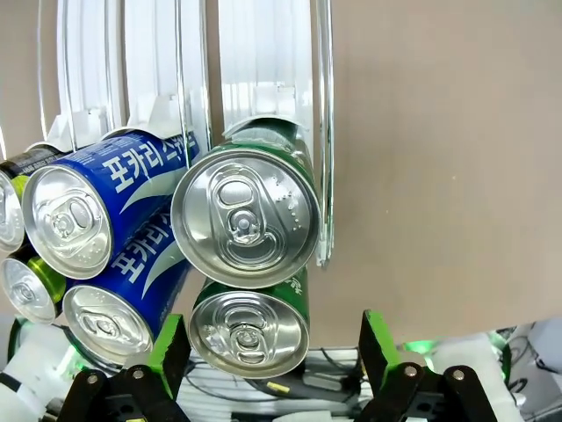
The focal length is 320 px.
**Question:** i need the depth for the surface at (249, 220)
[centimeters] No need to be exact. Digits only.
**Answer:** 10

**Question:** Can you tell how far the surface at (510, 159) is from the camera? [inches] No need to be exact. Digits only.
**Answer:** 9

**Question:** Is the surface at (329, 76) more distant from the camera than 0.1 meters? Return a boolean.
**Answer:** True

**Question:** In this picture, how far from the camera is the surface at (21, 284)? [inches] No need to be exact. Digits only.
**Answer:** 6

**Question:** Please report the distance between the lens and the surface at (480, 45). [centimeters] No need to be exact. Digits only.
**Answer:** 19

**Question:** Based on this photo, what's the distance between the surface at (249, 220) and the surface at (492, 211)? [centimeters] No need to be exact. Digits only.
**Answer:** 25

